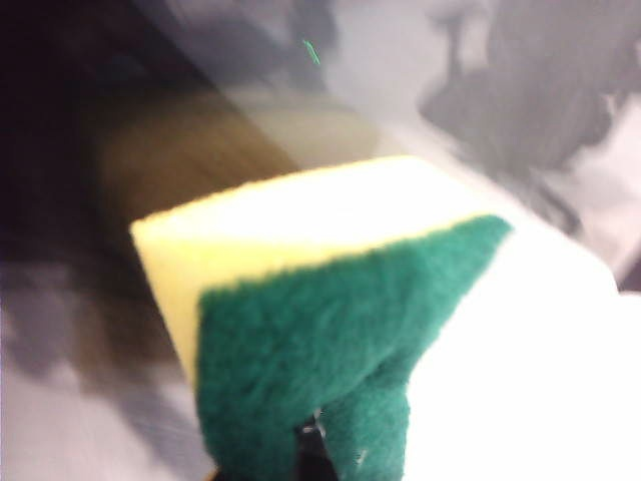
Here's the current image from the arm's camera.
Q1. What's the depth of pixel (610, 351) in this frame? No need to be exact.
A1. about 53 cm

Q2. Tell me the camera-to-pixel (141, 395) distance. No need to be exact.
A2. about 48 cm

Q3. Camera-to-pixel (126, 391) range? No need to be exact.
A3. about 49 cm

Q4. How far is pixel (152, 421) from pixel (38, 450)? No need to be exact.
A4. about 11 cm

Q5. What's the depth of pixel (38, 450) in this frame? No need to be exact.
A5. about 45 cm

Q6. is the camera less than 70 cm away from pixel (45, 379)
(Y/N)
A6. Y

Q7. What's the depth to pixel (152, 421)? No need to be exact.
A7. about 46 cm

